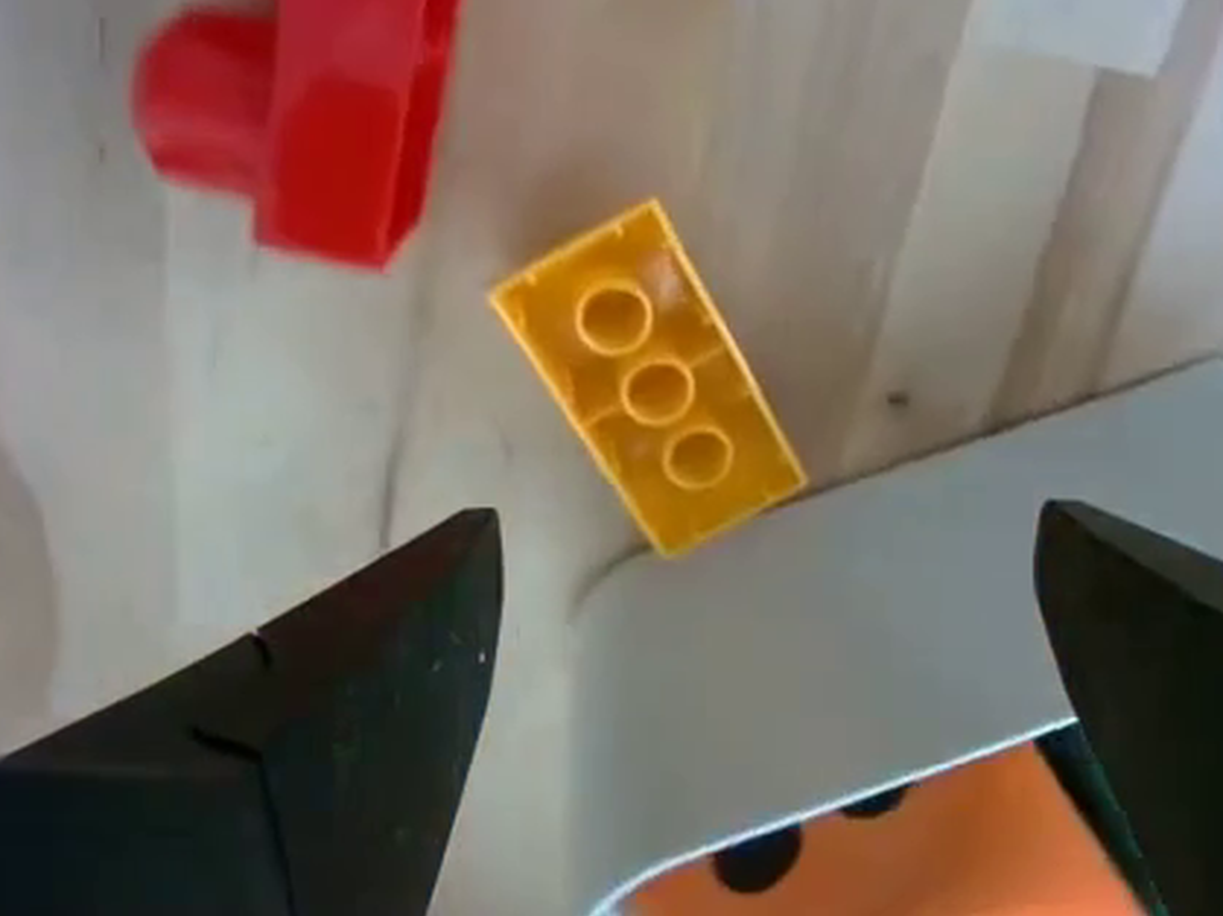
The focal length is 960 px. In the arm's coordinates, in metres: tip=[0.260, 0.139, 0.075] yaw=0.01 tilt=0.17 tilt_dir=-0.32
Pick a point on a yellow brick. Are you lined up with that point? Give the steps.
Yellow brick: pixel (646, 377)
Where the gripper would land: (704, 355)
Gap right in the image: about -0.010 m
Gap up in the image: about -0.004 m
Image right, in the arm's axes = (cos(yaw), sin(yaw)) = (cos(0.01), sin(0.01)) = (1.000, 0.010)
Image up, in the arm's axes = (-sin(yaw), cos(yaw)) = (-0.010, 1.000)
Move = gap right * image right + gap up * image up = -0.010 * (1.000, 0.010) + (-0.004) * (-0.010, 1.000) = (-0.010, -0.004) m
Target = tip + move = (0.260, 0.139) + (-0.010, -0.004) = (0.250, 0.135) m
Distance to move = sqrt((-0.010)^2 + (-0.004)^2) = 0.011 m
Lined up (within 0.02 m)? 0.011 < 0.02, so yes
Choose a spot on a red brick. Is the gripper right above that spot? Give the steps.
Red brick: pixel (313, 53)
Where the gripper would land: (704, 355)
Gap right in the image: about -0.054 m
Gap up in the image: about 0.052 m
Image right, in the arm's axes = (cos(yaw), sin(yaw)) = (cos(0.01), sin(0.01)) = (1.000, 0.010)
Image up, in the arm's axes = (-sin(yaw), cos(yaw)) = (-0.010, 1.000)
Move = gap right * image right + gap up * image up = -0.054 * (1.000, 0.010) + 0.052 * (-0.010, 1.000) = (-0.055, 0.051) m
Target = tip + move = (0.260, 0.139) + (-0.055, 0.051) = (0.205, 0.190) m
Distance to move = sqrt((-0.055)^2 + 0.051^2) = 0.075 m
Lined up (within 0.02 m)? 0.075 >= 0.02, so no
